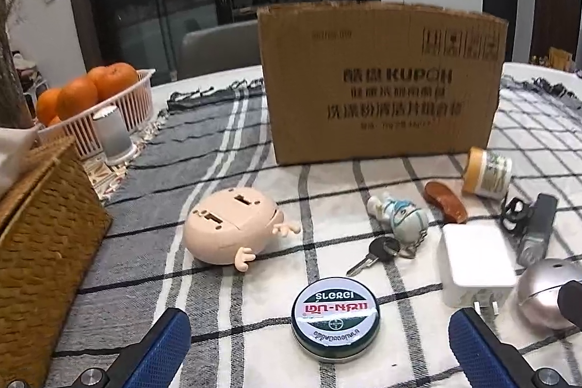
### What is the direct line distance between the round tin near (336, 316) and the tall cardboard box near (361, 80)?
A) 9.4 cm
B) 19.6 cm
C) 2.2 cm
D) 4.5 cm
B) 19.6 cm

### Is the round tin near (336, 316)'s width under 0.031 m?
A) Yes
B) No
B) No

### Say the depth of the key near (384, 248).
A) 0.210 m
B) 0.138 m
A) 0.210 m

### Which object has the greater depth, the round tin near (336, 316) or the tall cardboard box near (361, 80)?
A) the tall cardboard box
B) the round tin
A) the tall cardboard box

